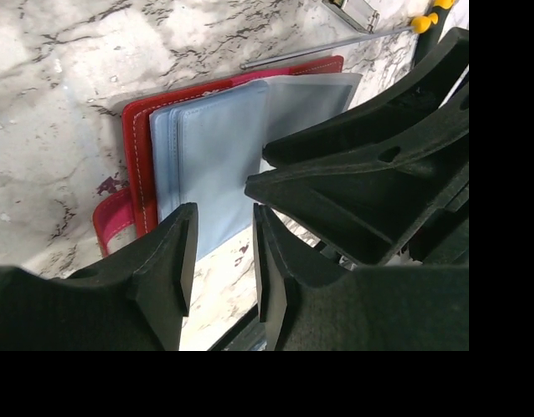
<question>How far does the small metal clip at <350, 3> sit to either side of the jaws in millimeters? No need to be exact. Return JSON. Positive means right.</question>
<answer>{"right_mm": 74}</answer>
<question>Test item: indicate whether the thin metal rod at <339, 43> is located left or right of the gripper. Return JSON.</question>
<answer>{"answer": "right"}</answer>
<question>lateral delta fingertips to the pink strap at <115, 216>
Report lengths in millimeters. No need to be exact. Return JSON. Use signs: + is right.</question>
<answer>{"right_mm": -50}</answer>
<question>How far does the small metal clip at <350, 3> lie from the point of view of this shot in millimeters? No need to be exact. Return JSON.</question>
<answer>{"answer_mm": 197}</answer>
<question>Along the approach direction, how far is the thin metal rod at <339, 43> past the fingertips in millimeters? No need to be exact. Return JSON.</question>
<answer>{"answer_mm": 127}</answer>
